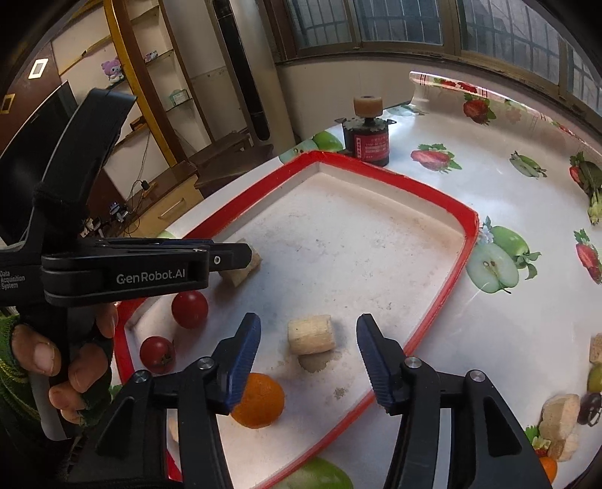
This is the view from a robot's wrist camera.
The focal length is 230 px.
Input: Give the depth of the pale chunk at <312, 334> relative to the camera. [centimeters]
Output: 13.1
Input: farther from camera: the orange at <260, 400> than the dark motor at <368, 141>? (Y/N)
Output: N
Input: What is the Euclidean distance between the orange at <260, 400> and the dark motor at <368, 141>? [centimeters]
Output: 26.9
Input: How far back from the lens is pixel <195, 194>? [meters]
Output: 1.516
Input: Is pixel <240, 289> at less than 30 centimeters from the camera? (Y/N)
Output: Y
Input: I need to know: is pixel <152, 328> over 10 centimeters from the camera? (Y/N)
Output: Y
